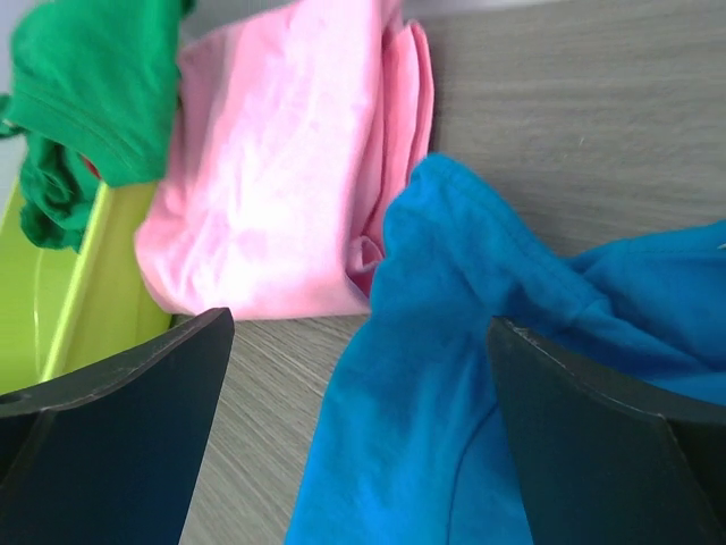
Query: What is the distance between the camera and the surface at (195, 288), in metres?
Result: 0.277
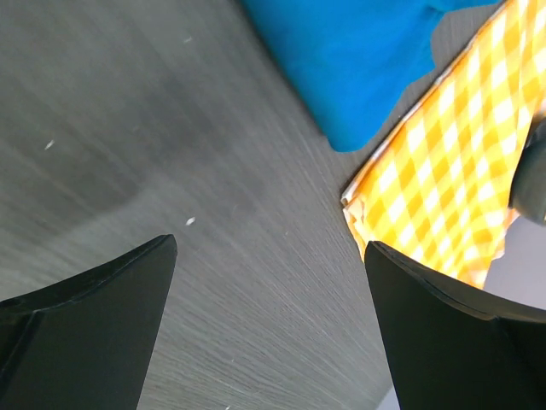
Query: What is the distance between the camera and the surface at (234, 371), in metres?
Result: 0.272
